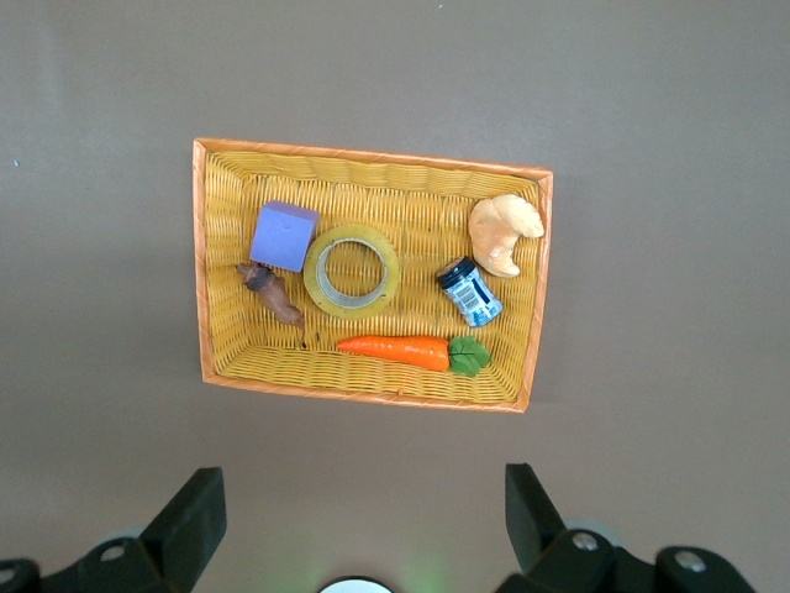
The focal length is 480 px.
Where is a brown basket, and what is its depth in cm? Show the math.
Location: (417, 200)
Endpoints: (196, 262), (544, 291)
Span in the image = √((544 - 196)² + (291 - 262)²) = 349 px
Actual span ≈ 39.5 cm
Distance from the camera = focal length · actual span / span in the image = 480 · 39.5 / 349 = 54.3 cm
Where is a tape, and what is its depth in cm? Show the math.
Location: (336, 303)
Endpoints: (304, 272), (399, 272)
Span in the image = 399 - 304 = 95 px
Actual span ≈ 11.1 cm
Distance from the camera = focal length · actual span / span in the image = 480 · 11.1 / 95 = 56.1 cm
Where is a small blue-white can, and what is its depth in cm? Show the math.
Location: (462, 283)
Endpoints: (450, 265), (489, 322)
Span in the image = √((489 - 450)² + (322 - 265)²) = 69 px
Actual span ≈ 8.2 cm
Distance from the camera = focal length · actual span / span in the image = 480 · 8.2 / 69 = 57.0 cm
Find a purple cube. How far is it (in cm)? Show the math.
Location: (286, 227)
Endpoints: (257, 228), (308, 243)
Span in the image = √((308 - 257)² + (243 - 228)²) = 53 px
Actual span ≈ 5.8 cm
Distance from the camera = focal length · actual span / span in the image = 480 · 5.8 / 53 = 52.5 cm
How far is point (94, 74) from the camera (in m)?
0.562
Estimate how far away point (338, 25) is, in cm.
54.5
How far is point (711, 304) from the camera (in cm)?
60.0
